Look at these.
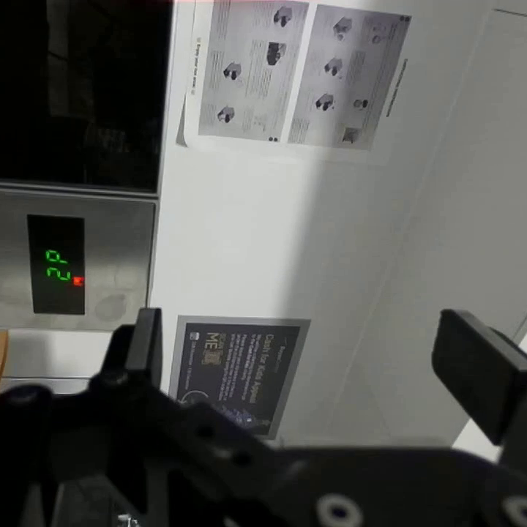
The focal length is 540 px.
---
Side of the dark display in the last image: left.
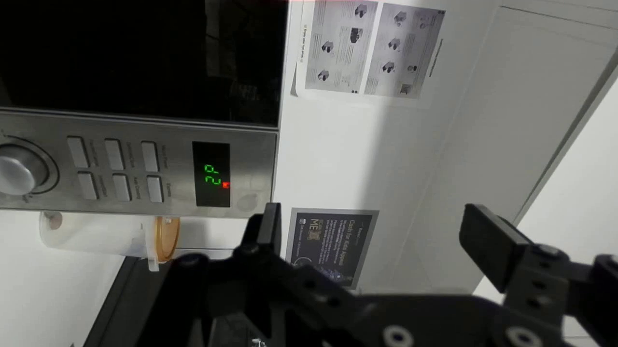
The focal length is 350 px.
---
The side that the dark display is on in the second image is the left.
